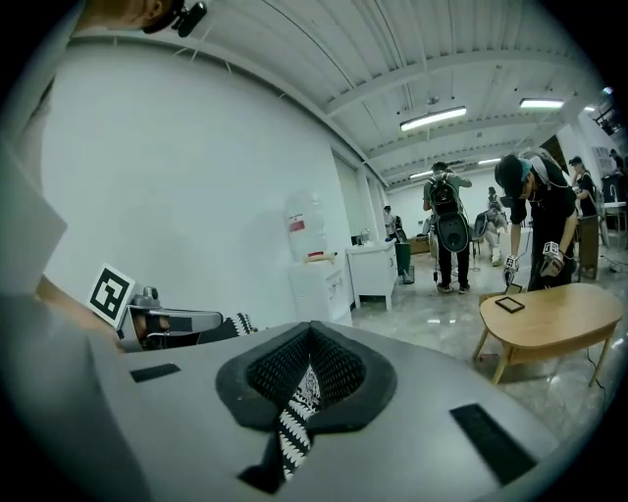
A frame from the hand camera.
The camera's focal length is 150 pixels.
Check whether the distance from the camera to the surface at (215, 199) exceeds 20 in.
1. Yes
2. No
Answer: 1.
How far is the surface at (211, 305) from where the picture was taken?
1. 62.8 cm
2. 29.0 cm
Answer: 1.
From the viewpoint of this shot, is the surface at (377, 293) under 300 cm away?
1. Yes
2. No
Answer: 1.
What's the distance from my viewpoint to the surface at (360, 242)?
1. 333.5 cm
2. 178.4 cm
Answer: 2.
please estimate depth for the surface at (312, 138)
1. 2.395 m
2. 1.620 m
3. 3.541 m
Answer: 2.
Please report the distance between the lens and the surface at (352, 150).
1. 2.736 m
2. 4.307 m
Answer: 1.
